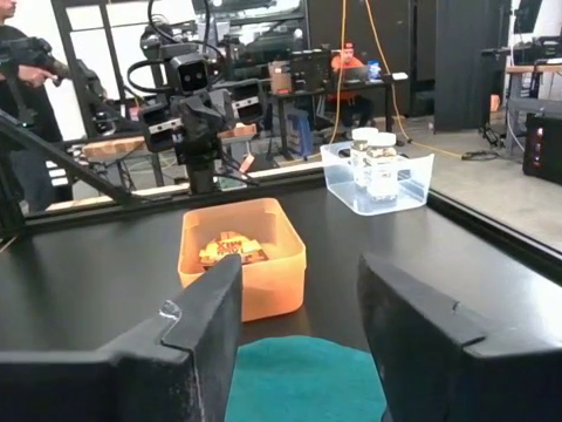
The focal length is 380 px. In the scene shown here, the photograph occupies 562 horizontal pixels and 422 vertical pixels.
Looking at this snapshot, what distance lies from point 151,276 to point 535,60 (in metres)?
4.119

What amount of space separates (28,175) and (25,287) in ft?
5.188

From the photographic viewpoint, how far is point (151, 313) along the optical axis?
0.414 meters

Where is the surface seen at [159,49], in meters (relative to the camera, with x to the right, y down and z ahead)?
(-0.189, -0.251, 0.586)

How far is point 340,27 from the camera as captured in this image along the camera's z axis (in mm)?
4465

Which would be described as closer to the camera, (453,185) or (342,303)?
(342,303)

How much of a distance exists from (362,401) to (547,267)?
0.923ft

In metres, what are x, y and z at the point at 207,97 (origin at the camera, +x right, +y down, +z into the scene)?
(-0.106, -0.163, 0.544)

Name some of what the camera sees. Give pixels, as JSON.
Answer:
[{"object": "small clear bin", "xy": [378, 196]}]

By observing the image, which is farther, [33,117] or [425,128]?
[425,128]

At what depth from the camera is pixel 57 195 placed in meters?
1.823

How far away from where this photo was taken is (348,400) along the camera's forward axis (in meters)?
0.280

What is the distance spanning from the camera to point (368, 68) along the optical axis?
4.335m

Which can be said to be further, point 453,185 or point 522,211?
point 453,185

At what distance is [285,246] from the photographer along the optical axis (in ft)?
1.506

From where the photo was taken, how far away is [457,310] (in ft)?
0.238

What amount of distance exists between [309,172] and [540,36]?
4.103m

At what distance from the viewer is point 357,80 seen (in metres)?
4.247
